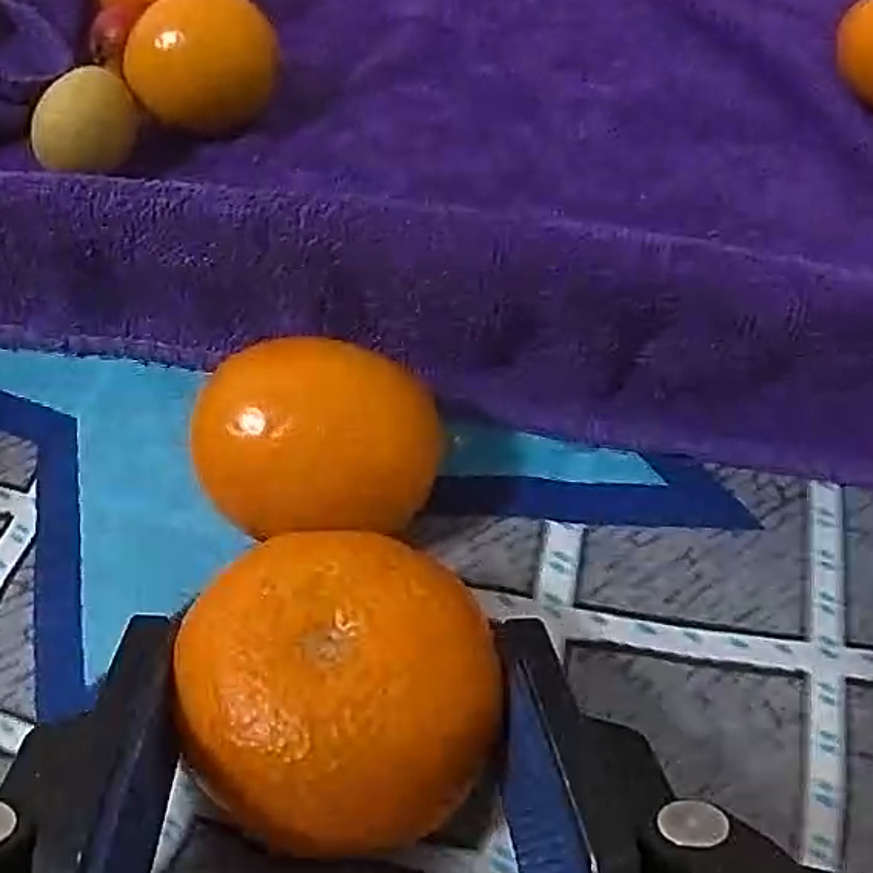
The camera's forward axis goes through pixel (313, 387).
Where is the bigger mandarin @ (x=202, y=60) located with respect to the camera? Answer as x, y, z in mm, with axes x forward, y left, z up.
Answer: [193, 28, 73]
